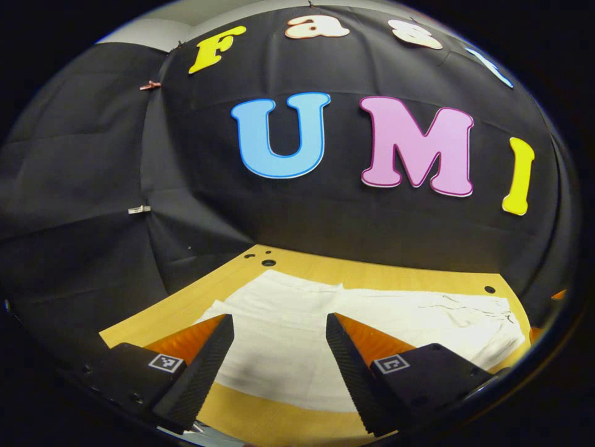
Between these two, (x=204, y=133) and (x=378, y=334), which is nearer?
(x=378, y=334)

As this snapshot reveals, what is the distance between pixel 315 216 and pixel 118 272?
0.864 meters

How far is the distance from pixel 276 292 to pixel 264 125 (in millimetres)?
576

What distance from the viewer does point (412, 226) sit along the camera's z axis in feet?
1.811

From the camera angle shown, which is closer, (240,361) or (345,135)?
(240,361)

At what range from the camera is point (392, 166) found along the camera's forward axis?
49.0cm

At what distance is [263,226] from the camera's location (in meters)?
0.760

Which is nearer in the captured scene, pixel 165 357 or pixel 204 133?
pixel 165 357

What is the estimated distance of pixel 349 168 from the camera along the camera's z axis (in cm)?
54.0

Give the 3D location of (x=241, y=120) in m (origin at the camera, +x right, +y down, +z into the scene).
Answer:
(-0.181, -0.395, 0.567)

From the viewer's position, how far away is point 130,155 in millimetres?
552

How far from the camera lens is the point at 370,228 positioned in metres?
0.611

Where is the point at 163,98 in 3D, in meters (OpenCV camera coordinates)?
(-0.590, -0.662, 0.574)

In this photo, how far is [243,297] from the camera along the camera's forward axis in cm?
49.8

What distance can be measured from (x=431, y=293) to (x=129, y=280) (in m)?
1.146

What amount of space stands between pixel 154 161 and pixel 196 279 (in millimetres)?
648

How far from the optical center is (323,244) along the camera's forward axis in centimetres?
70.7

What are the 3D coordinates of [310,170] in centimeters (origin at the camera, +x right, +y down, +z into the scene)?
(4.2, -18.1, 57.7)

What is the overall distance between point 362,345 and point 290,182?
0.583m

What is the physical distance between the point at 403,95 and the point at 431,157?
0.213 metres

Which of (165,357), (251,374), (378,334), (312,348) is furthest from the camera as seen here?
(312,348)

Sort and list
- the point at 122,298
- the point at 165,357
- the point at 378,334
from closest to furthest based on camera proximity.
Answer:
the point at 165,357
the point at 378,334
the point at 122,298

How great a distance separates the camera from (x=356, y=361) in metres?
0.080
